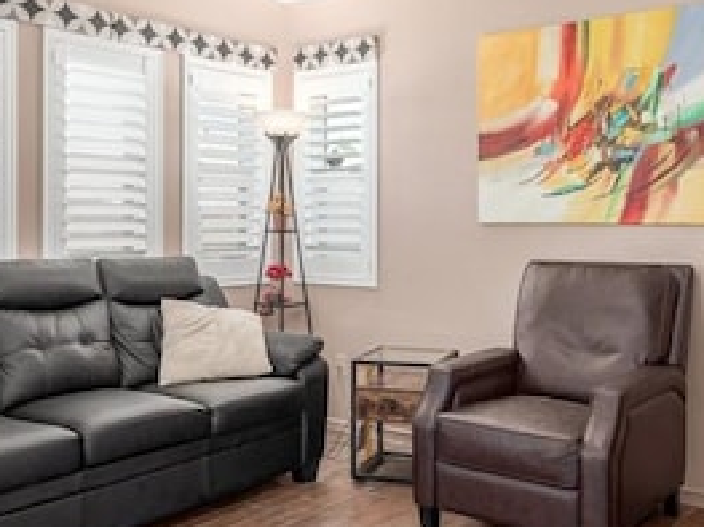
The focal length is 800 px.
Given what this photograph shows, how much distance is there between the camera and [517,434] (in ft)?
9.84

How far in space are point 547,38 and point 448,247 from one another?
1.22 metres

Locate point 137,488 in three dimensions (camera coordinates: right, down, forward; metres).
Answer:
(-0.81, 0.86, 3.23)

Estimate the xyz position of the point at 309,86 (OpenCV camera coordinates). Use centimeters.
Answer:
(-25, -111, 499)

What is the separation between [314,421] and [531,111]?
73.8 inches

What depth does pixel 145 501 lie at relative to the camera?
326cm

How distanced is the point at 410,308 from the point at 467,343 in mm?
405

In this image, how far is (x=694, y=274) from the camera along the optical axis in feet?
11.4

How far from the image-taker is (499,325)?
13.8 ft

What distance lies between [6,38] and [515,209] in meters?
2.56

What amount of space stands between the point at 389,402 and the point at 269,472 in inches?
25.7

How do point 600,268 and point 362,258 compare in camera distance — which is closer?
point 600,268

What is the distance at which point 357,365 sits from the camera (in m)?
4.01

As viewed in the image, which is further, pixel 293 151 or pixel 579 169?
pixel 293 151

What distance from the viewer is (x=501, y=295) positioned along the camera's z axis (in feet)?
13.7

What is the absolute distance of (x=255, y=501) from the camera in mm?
3771

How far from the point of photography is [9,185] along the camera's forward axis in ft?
12.7

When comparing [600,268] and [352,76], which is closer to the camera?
[600,268]

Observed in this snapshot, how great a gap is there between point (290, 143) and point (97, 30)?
1.30 m

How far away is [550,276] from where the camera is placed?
3752 mm

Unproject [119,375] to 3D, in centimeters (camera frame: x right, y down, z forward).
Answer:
(-104, 50, 379)
